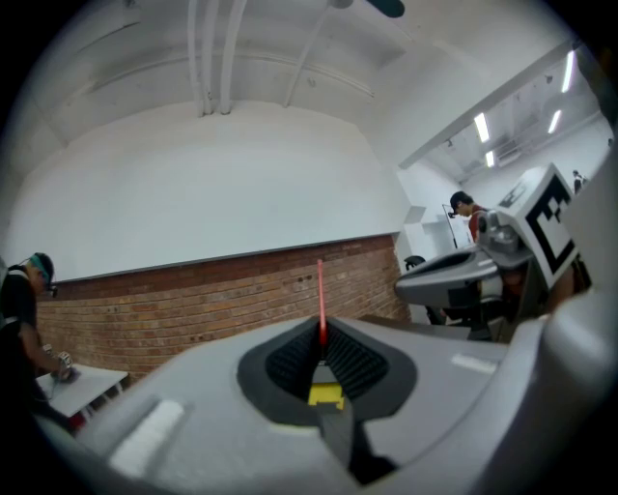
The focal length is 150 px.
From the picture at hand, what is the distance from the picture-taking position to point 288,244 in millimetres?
881

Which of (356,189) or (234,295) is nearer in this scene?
(234,295)

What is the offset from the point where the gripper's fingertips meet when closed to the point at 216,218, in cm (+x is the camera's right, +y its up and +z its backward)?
(-56.9, 20.8, -63.5)

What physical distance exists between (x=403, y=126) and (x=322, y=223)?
1.40 meters

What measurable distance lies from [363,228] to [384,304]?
742 mm

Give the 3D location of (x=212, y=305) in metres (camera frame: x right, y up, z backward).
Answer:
(-0.608, -0.365, -0.738)

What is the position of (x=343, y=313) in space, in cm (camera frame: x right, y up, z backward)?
(22.8, -53.4, -105.0)

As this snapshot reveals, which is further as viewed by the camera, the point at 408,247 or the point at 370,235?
the point at 408,247

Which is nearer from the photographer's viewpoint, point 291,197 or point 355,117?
point 291,197

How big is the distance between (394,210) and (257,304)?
4.946ft

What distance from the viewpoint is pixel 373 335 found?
7.5 cm

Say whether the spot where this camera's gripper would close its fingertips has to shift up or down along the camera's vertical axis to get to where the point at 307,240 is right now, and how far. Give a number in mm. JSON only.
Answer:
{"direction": "up", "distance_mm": 82}

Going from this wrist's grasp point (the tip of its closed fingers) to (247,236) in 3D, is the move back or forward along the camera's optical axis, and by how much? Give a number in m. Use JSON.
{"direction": "forward", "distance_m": 0.686}

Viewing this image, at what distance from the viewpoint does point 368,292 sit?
3.902ft

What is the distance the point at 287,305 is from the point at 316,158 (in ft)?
3.92

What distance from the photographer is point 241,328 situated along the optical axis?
2.521 feet

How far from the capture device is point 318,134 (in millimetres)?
1251

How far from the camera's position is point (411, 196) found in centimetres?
126.5

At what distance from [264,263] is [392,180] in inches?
57.30

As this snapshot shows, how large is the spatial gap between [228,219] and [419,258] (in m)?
1.31

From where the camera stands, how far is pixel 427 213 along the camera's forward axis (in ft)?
5.59

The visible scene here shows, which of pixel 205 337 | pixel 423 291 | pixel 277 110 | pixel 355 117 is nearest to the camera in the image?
pixel 423 291

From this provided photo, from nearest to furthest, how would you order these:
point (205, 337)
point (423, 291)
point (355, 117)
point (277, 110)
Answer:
point (423, 291) < point (205, 337) < point (277, 110) < point (355, 117)

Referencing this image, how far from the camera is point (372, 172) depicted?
4.628 feet

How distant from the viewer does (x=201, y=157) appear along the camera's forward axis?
0.77 meters

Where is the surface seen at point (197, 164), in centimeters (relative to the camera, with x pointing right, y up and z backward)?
(-78.2, 53.7, -75.1)

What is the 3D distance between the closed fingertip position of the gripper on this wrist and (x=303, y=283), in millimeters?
917
